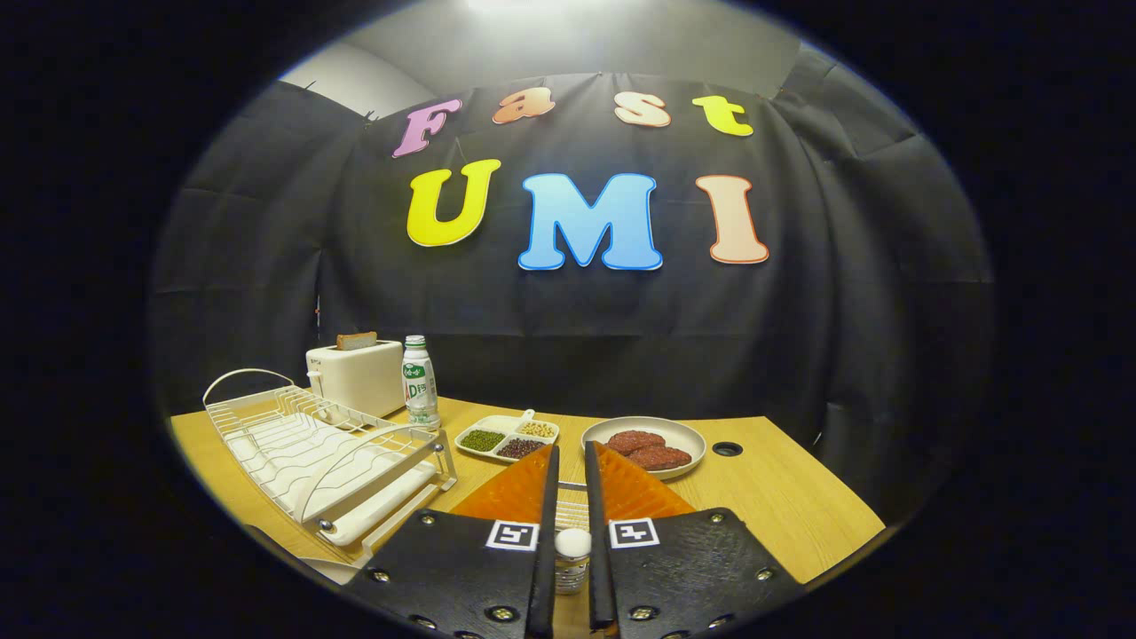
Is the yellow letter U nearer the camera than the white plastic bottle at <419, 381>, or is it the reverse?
the white plastic bottle
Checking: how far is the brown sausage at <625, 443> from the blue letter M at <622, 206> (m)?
0.639m
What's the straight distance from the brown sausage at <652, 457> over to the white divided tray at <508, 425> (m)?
0.281m
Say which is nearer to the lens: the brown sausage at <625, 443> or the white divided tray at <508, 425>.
the brown sausage
